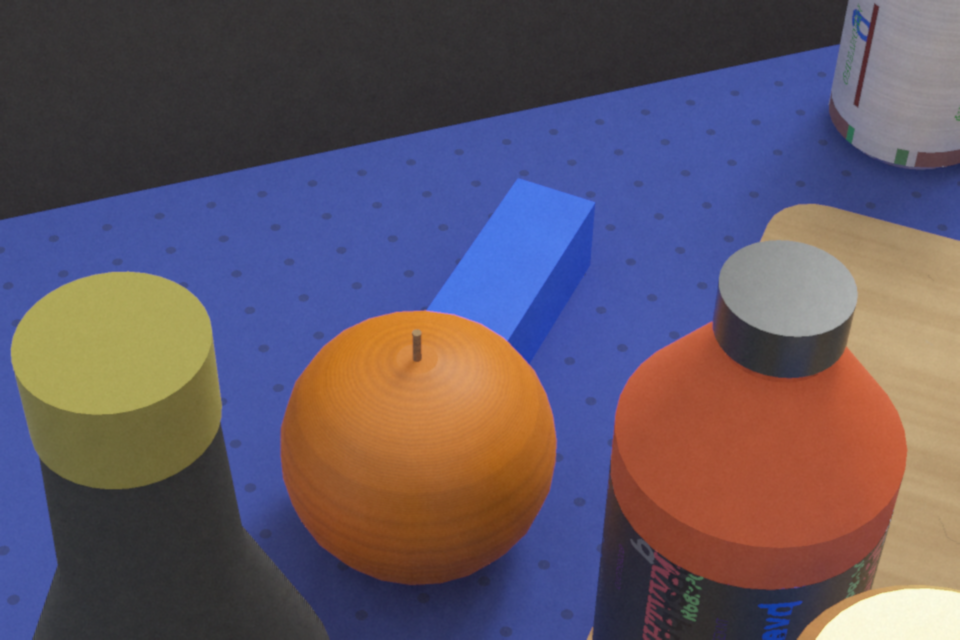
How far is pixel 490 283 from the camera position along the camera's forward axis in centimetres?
56.9

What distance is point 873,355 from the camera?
0.589 meters

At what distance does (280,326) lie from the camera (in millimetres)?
595

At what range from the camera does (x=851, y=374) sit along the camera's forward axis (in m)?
0.400

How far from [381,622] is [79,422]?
0.264m

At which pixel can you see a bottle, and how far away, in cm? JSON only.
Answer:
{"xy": [750, 463], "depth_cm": 39.3}

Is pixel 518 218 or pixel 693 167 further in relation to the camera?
pixel 693 167

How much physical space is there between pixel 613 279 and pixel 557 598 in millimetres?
136

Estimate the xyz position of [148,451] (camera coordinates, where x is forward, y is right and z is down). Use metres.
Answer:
(0.266, -0.050, 0.020)

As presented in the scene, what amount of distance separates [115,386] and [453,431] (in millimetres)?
218

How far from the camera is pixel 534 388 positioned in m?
0.498

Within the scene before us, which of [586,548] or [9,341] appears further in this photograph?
[9,341]

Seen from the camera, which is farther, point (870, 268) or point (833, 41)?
point (833, 41)

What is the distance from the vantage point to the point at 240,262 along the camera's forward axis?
0.616 metres

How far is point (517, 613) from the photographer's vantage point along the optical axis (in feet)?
1.687

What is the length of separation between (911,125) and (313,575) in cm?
27.4

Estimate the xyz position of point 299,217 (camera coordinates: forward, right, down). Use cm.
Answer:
(63.3, -6.4, -3.6)

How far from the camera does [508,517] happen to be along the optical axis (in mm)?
486
